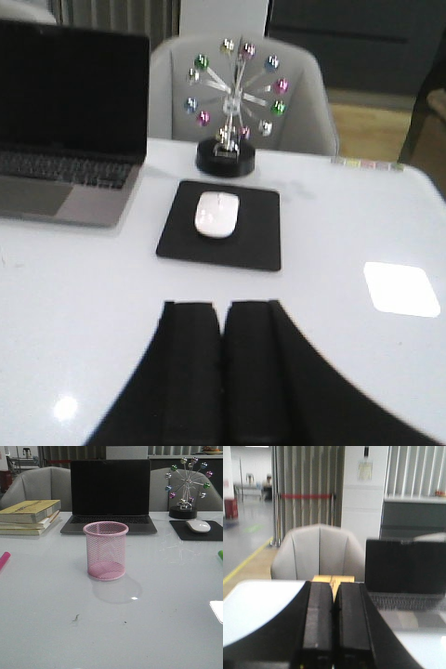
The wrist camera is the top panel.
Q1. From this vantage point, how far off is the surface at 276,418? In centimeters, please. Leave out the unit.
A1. 8

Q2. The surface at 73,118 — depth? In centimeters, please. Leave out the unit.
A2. 76

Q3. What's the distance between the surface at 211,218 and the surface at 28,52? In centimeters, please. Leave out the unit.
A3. 40

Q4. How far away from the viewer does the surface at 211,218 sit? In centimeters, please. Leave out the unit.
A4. 63

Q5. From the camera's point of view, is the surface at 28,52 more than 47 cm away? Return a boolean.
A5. true

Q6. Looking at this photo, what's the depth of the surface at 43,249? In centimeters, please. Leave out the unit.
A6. 58

